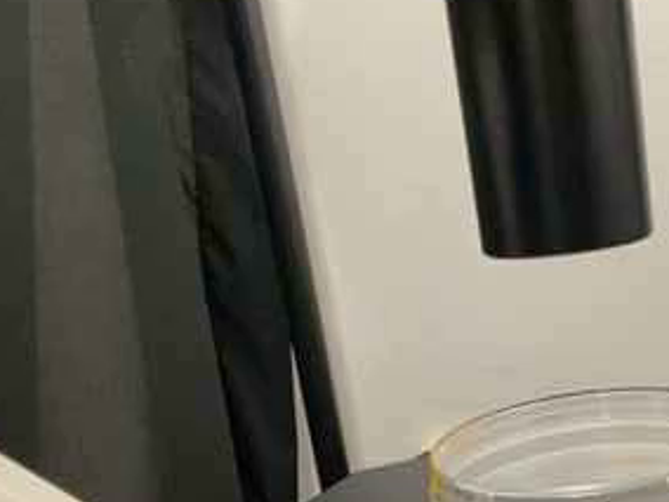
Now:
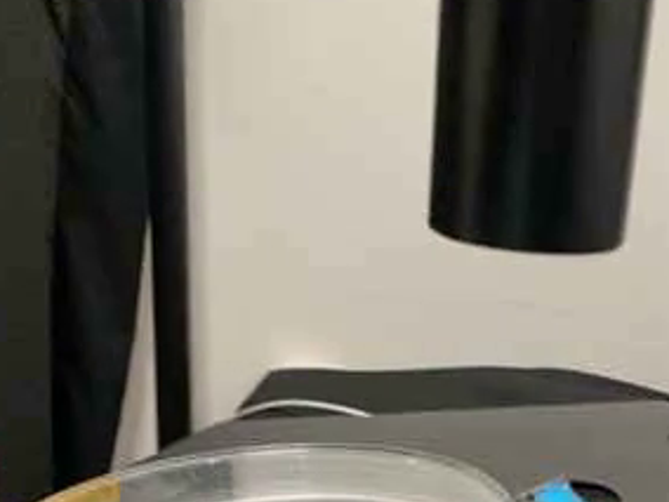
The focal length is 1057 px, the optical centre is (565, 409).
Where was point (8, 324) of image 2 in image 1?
[187, 455]
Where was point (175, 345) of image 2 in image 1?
[332, 447]
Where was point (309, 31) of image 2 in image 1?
[400, 140]
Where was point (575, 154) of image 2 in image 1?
[590, 163]
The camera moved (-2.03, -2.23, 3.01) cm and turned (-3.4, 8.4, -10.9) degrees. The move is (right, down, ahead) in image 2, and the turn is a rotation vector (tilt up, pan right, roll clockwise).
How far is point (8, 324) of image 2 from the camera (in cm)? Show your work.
Same point in image 1: (187, 455)
Lens distortion: small
Corrected for the turn = (187, 455) rotated by (3.4, -8.4, 10.9) degrees = (6, 301)
Disparity in y = 301 - 324 = -23 px
Pixels from centre = 301 - 409 = -108 px
Depth = (focal length * move down - pixels from centre * move ahead) / disparity = (1057 * (-2.23) - (-108) * 3.01) / (-23) = (-2357.11 - (-325.08)) / (-23) = -2032.03 / (-23) = 88.3 cm
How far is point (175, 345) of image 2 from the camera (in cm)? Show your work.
Same point in image 1: (332, 447)
Lens distortion: small
Corrected for the turn = (332, 447) rotated by (3.4, -8.4, 10.9) degrees = (166, 323)
Disparity in y = 323 - 345 = -22 px
Pixels from centre = 323 - 409 = -86 px
Depth = (focal length * move down - pixels from centre * move ahead) / disparity = (1057 * (-2.23) - (-86) * 3.01) / (-22) = (-2357.11 - (-258.86)) / (-22) = -2098.25 / (-22) = 95.4 cm
